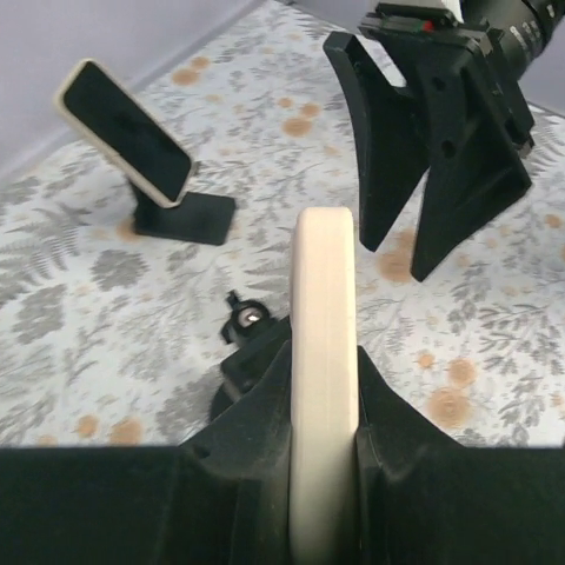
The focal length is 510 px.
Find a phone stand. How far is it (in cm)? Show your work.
Position in the image: (195, 223)
Edges: (135, 208), (231, 223)
Size in the image = sqrt((231 - 135)^2 + (223 - 208)^2) = 97 px
Physical size: about 11.2 cm
Distance = focal length * physical size / size in the image = 510 * 11.2 / 97 = 58.9 cm
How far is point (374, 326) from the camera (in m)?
0.543
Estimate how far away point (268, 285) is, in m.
0.567
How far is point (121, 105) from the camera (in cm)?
49.9
